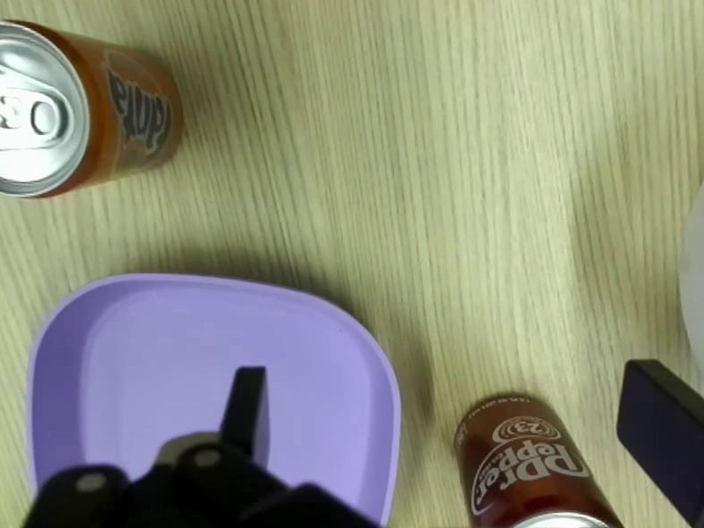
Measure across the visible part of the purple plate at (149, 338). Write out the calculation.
Real span: about 18.1 cm
Opposite edges: (29, 371), (399, 411)
Apparent span = sqrt((399 - 29)^2 + (411 - 371)^2) = 372 px
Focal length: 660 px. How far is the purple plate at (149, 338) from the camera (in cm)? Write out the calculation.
Distance = focal length * real span / apparent span = 660 * 18.1 / 372 = 32.1 cm
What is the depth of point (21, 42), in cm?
20.4
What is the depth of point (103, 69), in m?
0.222
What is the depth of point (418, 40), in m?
0.290
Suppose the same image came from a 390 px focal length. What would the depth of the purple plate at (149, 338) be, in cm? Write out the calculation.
Distance = focal length * real span / apparent span = 390 * 18.1 / 372 = 19.0 cm
